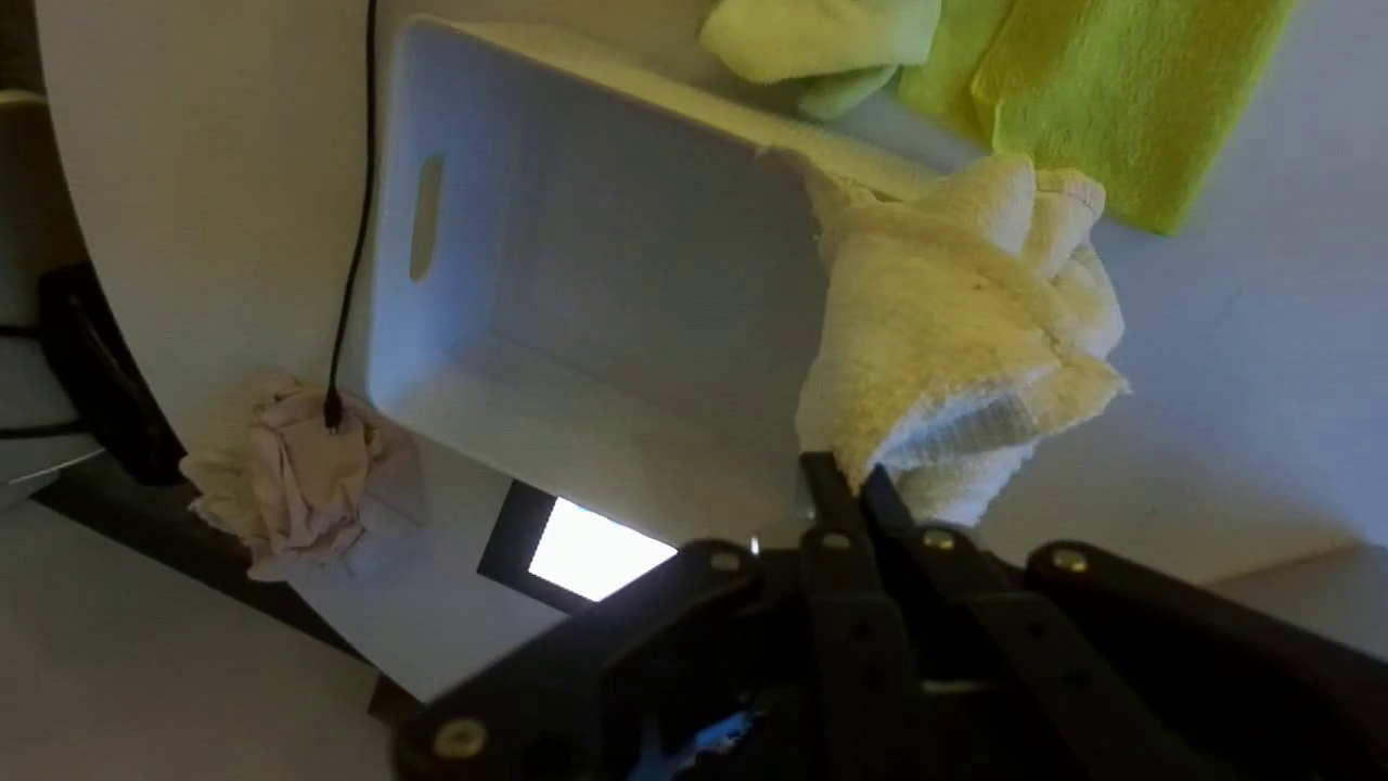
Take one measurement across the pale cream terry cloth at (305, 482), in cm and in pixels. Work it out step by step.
Physical size ≈ 20.5 cm
Opposite edges: (248, 422), (381, 561)
Apparent size = √((381 − 248)² + (561 − 422)²) = 192 px
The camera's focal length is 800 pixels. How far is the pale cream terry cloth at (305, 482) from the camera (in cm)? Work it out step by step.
Depth = focal length × physical size / apparent size = 800 × 20.5 / 192 = 85.4 cm
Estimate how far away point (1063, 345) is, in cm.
16.5
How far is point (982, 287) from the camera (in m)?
0.17
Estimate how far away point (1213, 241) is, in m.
0.53
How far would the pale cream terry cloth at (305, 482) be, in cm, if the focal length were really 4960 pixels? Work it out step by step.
Depth = focal length × physical size / apparent size = 4960 × 20.5 / 192 = 529.6 cm
